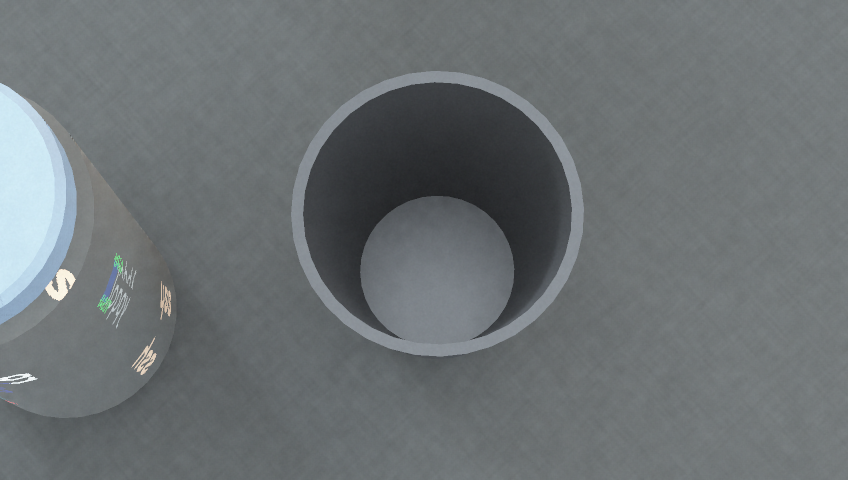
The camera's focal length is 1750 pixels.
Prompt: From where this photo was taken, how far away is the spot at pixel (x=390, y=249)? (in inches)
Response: 20.3

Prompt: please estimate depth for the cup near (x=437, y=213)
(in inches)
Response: 20.4

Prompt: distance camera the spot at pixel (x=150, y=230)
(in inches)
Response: 20.5

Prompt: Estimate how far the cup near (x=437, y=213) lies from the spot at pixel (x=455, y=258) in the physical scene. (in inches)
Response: 0.6

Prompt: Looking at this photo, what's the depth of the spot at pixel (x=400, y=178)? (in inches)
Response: 19.7

